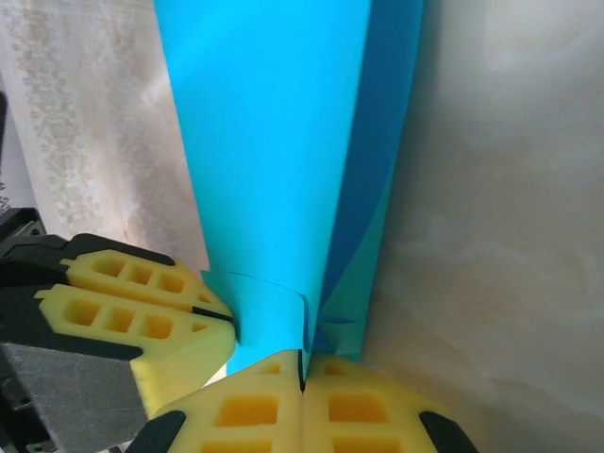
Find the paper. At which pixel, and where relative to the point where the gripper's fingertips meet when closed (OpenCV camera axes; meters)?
[274,142], offset (-0.008, -0.058, 0.003)

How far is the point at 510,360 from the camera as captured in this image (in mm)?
66

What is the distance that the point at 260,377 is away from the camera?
76mm

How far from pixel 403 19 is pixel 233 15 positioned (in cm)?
4.8

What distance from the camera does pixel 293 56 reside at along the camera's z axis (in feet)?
0.268

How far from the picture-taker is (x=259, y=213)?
111 mm

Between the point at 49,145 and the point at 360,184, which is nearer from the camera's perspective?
the point at 360,184

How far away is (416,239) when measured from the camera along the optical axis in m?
0.075

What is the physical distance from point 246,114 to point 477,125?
0.062 metres

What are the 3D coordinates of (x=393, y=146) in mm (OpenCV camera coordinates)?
(18, -16, 72)

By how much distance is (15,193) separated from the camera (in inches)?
24.94

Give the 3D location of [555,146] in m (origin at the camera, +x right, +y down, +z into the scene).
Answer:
(0.037, -0.012, 0.054)

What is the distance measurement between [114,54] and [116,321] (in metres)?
0.136

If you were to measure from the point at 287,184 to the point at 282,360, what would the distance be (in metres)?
0.044

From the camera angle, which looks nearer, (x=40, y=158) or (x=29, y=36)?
(x=29, y=36)

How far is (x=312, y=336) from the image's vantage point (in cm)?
8.7

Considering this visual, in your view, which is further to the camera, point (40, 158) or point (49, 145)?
point (40, 158)

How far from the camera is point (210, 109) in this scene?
0.381 feet
